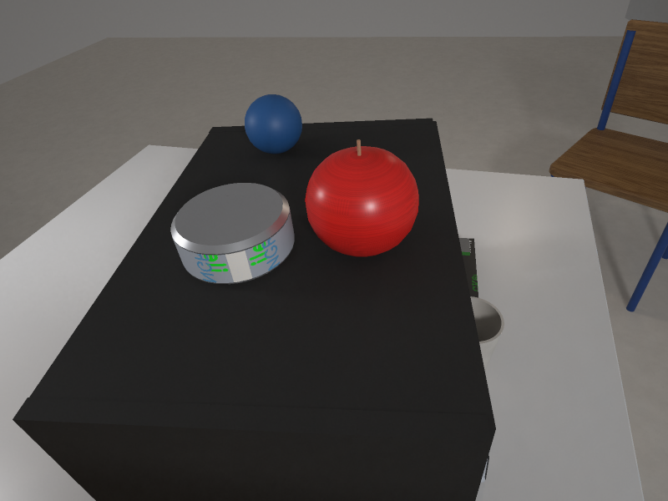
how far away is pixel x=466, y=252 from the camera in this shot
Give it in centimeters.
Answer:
70.3 cm from the camera.
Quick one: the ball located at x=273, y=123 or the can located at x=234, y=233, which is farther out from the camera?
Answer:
The ball is more distant.
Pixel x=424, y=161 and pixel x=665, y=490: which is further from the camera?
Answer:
I'd go with pixel x=665, y=490.
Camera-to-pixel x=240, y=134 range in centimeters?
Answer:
It's about 50.0 cm away.
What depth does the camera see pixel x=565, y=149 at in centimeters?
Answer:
I'd say 257.2 cm.
